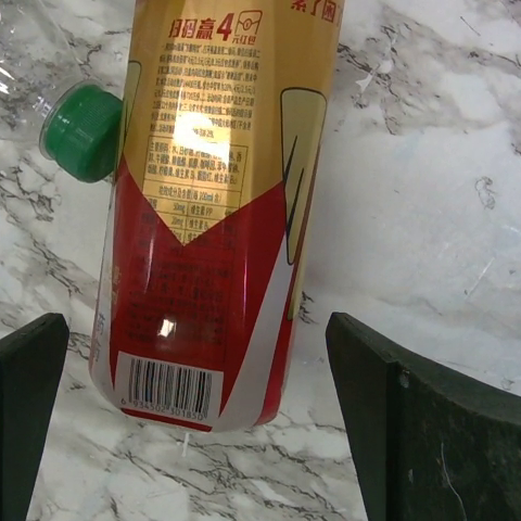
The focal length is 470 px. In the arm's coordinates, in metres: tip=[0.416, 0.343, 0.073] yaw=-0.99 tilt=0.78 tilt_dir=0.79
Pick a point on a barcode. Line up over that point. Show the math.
Barcode: pixel (172, 390)
Going straight down, the gripper lands at: (193, 321)
Error right in the picture ≈ -0.004 m
Error up in the picture ≈ -0.018 m
Picture right, in the arm's axes = (cos(yaw), sin(yaw)) = (cos(-0.99), sin(-0.99)) = (0.549, -0.836)
Picture up, in the arm's axes = (-sin(yaw), cos(yaw)) = (0.836, 0.549)
Move = error right · picture right + error up · picture up = -0.004 · (0.549, -0.836) + (-0.018) · (0.836, 0.549) = (-0.017, -0.007) m
Target = tip + move = (0.416, 0.343) + (-0.017, -0.007) = (0.399, 0.336) m
Length of the move = √((-0.017)² + (-0.007)²) = 0.018 m
Already lined up (within 0.02 m)? 0.018 < 0.02, so yes
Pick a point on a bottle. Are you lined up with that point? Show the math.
Bottle: pixel (229, 81)
Going straight down, the gripper lands at: (193, 321)
Error right in the picture ≈ 0.014 m
Error up in the picture ≈ 0.069 m
Picture right, in the arm's axes = (cos(yaw), sin(yaw)) = (cos(-0.99), sin(-0.99)) = (0.549, -0.836)
Picture up, in the arm's axes = (-sin(yaw), cos(yaw)) = (0.836, 0.549)
Move = error right · picture right + error up · picture up = 0.014 · (0.549, -0.836) + 0.069 · (0.836, 0.549) = (0.065, 0.026) m
Target = tip + move = (0.416, 0.343) + (0.065, 0.026) = (0.481, 0.369) m
Length of the move = √(0.065² + 0.026²) = 0.070 m
Lined up (within 0.02 m)? 0.070 ≥ 0.02, so no
